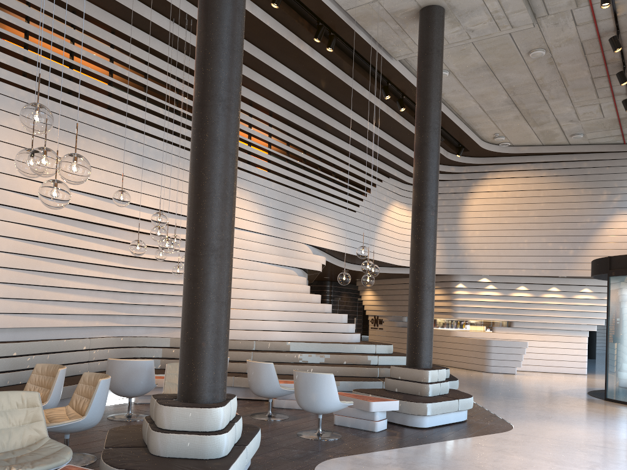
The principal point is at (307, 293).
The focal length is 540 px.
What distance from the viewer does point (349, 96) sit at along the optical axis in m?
10.7

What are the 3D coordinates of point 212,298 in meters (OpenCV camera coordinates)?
(-0.72, 0.04, 4.08)

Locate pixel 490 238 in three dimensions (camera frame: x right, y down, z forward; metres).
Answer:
(5.11, -1.52, 15.04)

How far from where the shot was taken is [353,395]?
716 cm

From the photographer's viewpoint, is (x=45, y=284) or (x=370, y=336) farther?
(x=370, y=336)

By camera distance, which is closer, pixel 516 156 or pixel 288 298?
pixel 288 298

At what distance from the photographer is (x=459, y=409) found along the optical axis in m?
7.34

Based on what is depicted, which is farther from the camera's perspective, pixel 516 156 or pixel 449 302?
pixel 449 302

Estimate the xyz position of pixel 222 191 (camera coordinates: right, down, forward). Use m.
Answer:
(-0.65, -0.78, 4.13)

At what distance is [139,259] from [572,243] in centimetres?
1135

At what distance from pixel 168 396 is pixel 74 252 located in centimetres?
382

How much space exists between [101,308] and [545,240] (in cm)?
1159

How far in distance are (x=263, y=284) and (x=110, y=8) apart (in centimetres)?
489

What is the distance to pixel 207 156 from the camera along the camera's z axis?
4.11 meters

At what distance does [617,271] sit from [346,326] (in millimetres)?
5231

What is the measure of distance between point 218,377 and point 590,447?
4679mm

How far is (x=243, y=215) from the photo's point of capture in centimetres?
972

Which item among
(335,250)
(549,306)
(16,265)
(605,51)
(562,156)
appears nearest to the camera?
(16,265)

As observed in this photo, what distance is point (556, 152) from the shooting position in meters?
14.2

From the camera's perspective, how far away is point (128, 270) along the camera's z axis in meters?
8.27

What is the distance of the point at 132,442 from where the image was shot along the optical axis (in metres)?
4.23

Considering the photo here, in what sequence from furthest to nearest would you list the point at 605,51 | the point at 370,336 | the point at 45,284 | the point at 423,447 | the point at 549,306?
1. the point at 370,336
2. the point at 549,306
3. the point at 605,51
4. the point at 45,284
5. the point at 423,447

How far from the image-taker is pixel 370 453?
18.3ft
